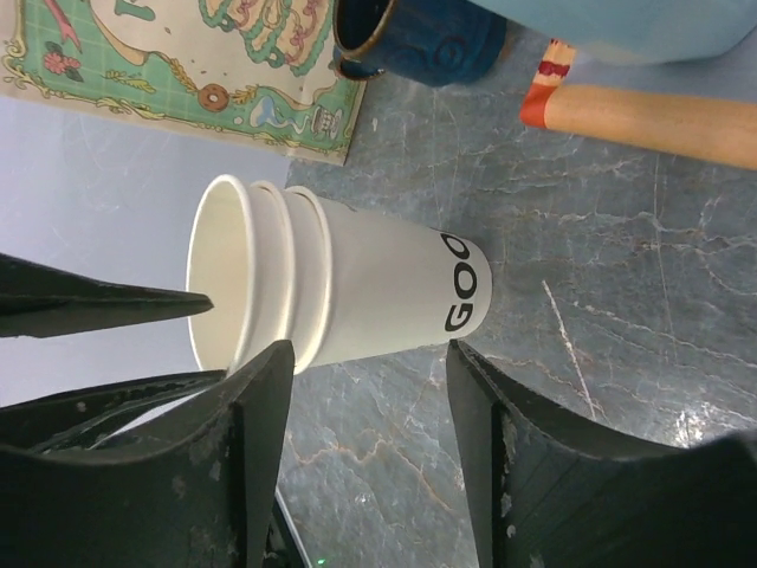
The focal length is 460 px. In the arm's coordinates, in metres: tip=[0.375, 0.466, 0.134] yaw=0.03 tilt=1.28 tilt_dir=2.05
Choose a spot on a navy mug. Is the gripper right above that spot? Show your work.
Navy mug: pixel (432, 42)
Spot straight below the gripper: (575, 353)
Error right in the picture ≈ -0.029 m
Error up in the picture ≈ 0.156 m
Picture right, in the arm's axes = (cos(yaw), sin(yaw)) = (cos(0.03), sin(0.03)) = (1.000, 0.030)
Picture up, in the arm's axes = (-sin(yaw), cos(yaw)) = (-0.030, 1.000)
Move = error right · picture right + error up · picture up = -0.029 · (1.000, 0.030) + 0.156 · (-0.030, 1.000) = (-0.034, 0.155) m
Goal = tip + move = (0.375, 0.466) + (-0.034, 0.155) = (0.341, 0.621) m
Length of the move = √((-0.034)² + 0.155²) = 0.159 m
Lined up (within 0.02 m)? 0.159 ≥ 0.02, so no
